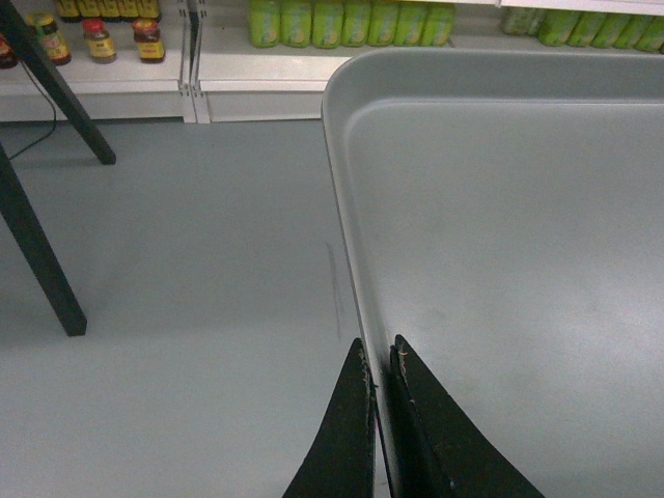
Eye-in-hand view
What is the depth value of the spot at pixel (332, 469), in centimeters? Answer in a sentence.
The photo places the spot at pixel (332, 469) at a depth of 6.2 cm.

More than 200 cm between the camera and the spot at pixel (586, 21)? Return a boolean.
false

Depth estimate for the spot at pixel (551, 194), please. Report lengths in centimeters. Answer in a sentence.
Measured from the camera, the spot at pixel (551, 194) is 13.8 cm away.

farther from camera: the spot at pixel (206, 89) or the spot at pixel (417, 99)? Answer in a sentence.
Of the spot at pixel (206, 89) and the spot at pixel (417, 99), the more distant from the viewpoint is the spot at pixel (206, 89).

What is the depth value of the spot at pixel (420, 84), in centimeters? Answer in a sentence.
The distance from the camera to the spot at pixel (420, 84) is 15.0 cm.

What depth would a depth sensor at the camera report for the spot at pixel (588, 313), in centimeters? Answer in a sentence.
Measured from the camera, the spot at pixel (588, 313) is 11.8 cm away.

